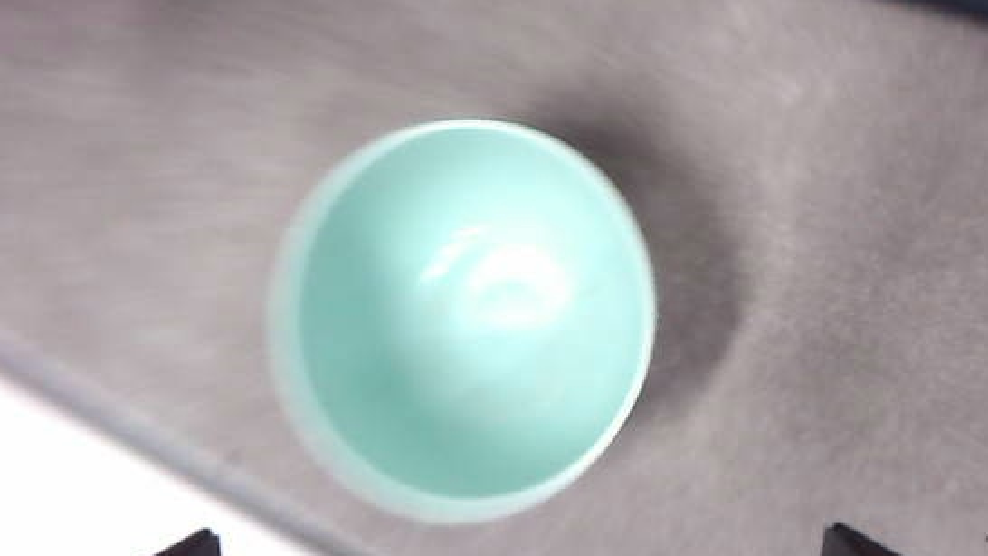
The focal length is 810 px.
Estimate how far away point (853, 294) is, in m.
0.264
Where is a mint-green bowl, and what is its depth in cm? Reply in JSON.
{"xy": [464, 296], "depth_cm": 30.3}
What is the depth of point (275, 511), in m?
0.328
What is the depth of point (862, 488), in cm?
26.1
